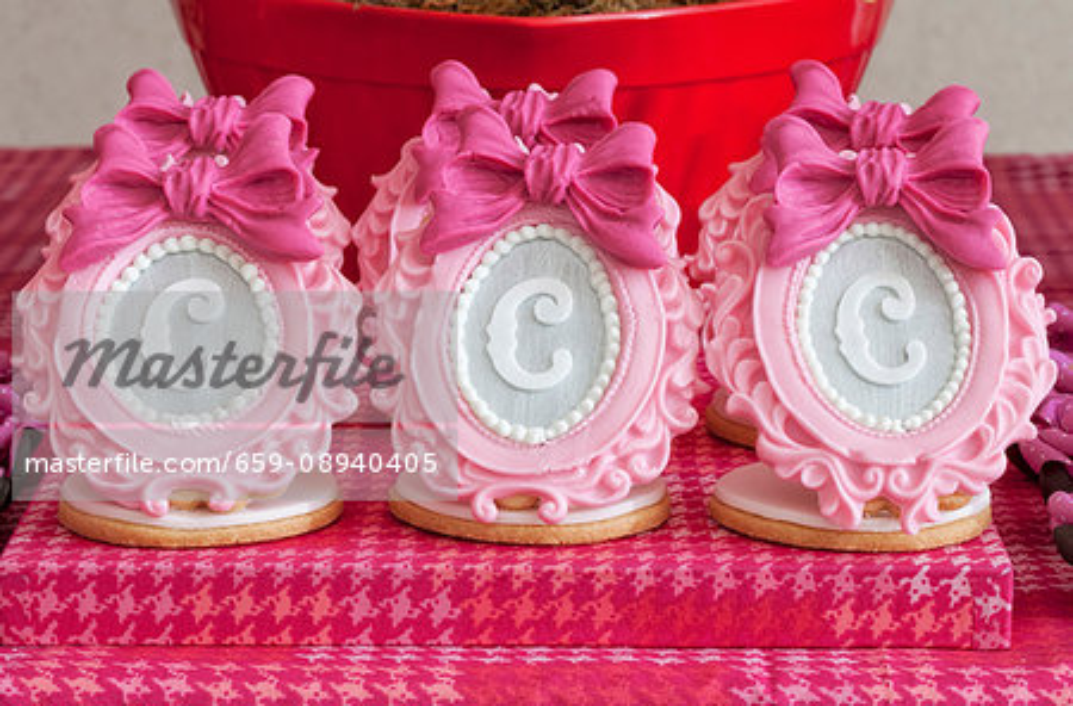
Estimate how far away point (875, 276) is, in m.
0.689
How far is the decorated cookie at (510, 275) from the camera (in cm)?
69.0
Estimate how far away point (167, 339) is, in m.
0.691
